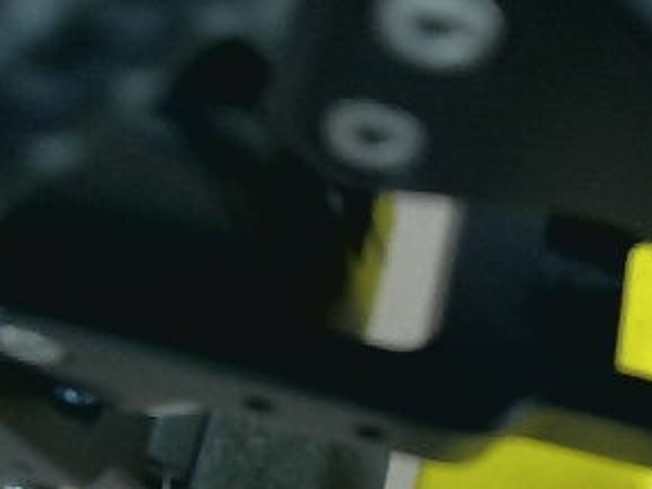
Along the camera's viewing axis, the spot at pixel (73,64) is 5.9 cm out.
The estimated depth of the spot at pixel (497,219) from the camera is 8.5 cm.
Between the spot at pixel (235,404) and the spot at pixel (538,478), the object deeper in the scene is the spot at pixel (538,478).
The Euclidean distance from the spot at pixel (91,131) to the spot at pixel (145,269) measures 1.6 cm.
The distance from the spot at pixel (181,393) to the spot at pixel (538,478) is 5.3 cm.
